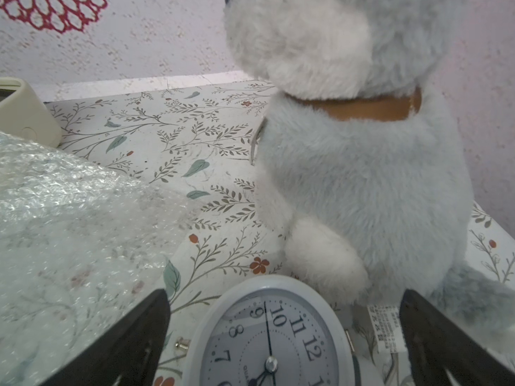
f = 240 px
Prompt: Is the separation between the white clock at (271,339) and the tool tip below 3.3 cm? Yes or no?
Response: No

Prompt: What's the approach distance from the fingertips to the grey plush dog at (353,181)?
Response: 4.3 cm

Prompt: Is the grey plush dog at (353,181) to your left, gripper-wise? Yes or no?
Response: No

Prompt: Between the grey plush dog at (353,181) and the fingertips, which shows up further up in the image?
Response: The grey plush dog at (353,181)

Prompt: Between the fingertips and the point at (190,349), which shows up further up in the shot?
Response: The fingertips

